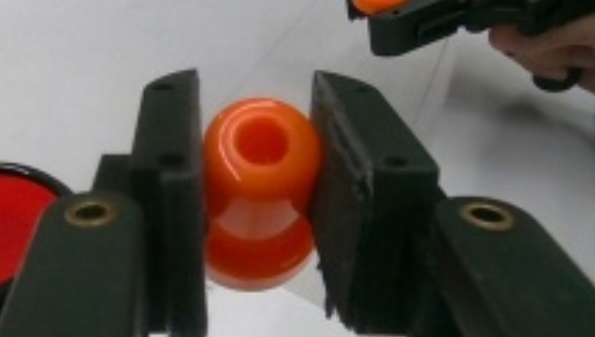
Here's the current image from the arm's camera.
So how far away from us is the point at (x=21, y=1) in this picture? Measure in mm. 328 millimetres.
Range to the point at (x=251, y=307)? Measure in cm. 22.6 centimetres.
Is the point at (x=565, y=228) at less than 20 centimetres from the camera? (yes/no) No.
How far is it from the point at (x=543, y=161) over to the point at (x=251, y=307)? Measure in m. 0.211 metres.
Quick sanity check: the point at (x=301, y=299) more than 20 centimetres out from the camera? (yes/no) Yes.
